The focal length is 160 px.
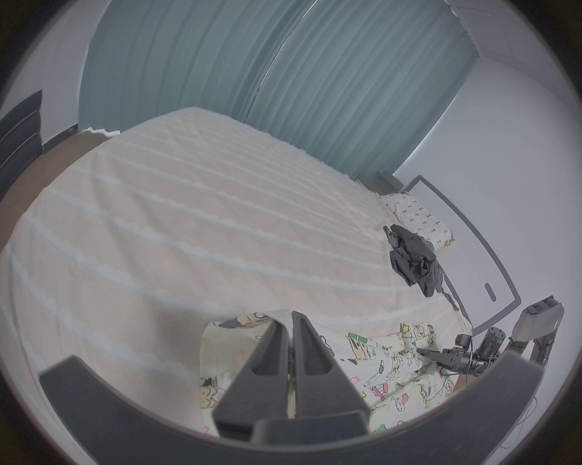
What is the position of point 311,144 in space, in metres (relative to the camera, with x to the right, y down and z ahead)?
(0.182, -0.761, 1.245)

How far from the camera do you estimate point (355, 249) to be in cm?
44.0

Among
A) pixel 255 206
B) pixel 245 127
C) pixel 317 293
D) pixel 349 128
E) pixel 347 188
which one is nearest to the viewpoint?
pixel 317 293

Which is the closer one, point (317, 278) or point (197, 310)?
point (197, 310)

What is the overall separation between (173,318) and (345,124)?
5.114ft

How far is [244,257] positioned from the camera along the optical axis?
24.6 cm

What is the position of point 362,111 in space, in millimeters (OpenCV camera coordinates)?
(618, -1038, 1070)

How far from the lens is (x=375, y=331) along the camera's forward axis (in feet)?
0.867

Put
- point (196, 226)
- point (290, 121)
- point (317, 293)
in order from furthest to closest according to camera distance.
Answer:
1. point (290, 121)
2. point (317, 293)
3. point (196, 226)

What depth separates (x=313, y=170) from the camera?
2.572 ft

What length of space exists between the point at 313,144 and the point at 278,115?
0.387 metres

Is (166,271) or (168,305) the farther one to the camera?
(166,271)

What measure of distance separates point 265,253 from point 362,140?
153.6 centimetres

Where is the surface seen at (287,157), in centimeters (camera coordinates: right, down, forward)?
(-1.3, -36.6, 72.2)

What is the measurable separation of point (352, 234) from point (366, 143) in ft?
4.264

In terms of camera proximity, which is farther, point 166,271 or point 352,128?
point 352,128

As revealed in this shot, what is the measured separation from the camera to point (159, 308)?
0.135 m

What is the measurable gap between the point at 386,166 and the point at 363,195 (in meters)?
0.947

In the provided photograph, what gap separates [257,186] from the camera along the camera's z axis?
41.1cm

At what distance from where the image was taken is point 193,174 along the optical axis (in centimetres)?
31.2

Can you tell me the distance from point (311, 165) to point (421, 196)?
4.230 ft

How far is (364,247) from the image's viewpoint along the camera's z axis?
48.4 centimetres

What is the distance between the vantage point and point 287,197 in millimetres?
445
